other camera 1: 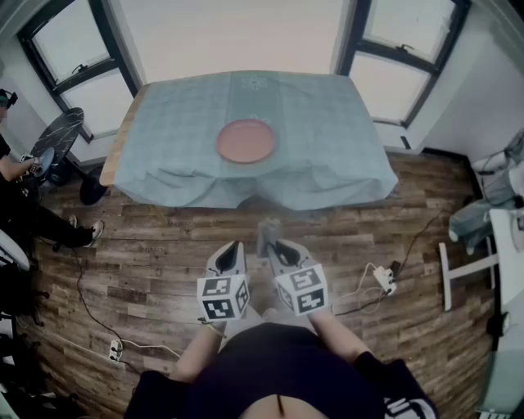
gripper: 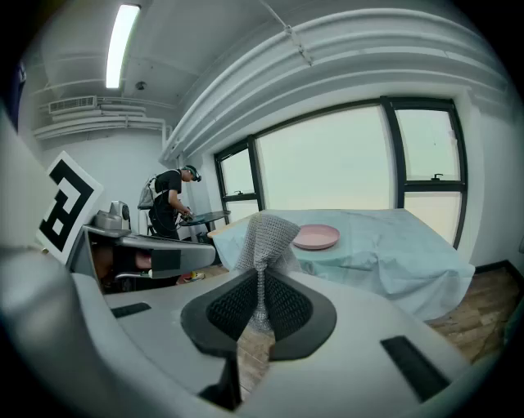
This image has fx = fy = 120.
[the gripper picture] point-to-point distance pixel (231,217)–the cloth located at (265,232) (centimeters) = 237
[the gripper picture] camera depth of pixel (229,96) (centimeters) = 99
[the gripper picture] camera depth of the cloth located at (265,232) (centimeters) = 11
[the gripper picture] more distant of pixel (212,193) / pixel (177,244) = pixel (212,193)
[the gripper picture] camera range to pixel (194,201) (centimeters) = 250
